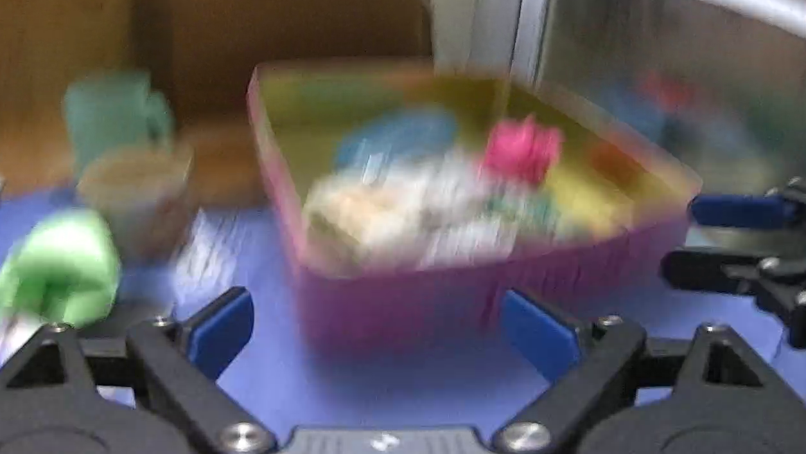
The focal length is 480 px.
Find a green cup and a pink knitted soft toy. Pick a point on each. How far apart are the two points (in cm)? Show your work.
Green cup: at (110, 110), depth ≈ 35.6 cm
Pink knitted soft toy: at (524, 151), depth ≈ 39.1 cm
Difference across the image ≈ 35.1 cm
Depth difference = 39.1 − 35.6 = 3.5 cm
Distance = √(difference across the image² + depth difference²) = √(35.1² + 3.5²) = 35.3 cm
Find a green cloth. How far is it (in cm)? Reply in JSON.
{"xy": [60, 273], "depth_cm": 22.6}
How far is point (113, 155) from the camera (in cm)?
36.2
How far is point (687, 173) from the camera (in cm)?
49.9
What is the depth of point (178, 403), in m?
0.065
